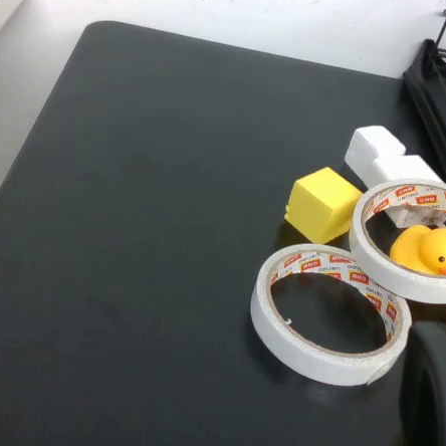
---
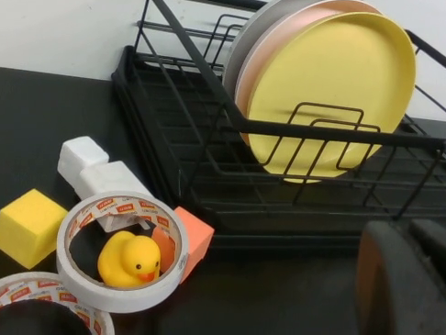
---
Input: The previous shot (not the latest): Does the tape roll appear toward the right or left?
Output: right
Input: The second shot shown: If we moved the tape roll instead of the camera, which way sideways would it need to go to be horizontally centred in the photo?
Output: right
